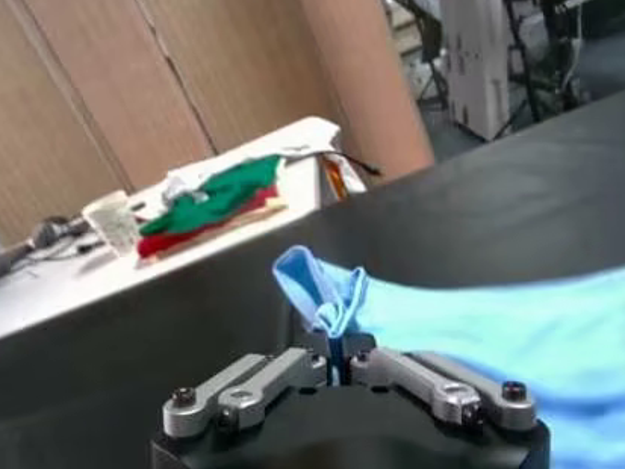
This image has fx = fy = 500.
Of the surface at [144, 12] and the shirt at pixel [618, 321], the lower depth value goes to the shirt at pixel [618, 321].
The front-to-back separation from the surface at [218, 189] back to the surface at [370, 124] is 0.90 meters.
The surface at [468, 123] lies at a distance from the shirt at pixel [618, 321] of about 2.70 meters.
Seen from the camera, the surface at [310, 153] lies at a depth of 0.92 meters.
The z-distance from the camera to the surface at [469, 80] is 2.60 meters.
In camera coordinates, the surface at [468, 123] has a depth of 2.80 meters.
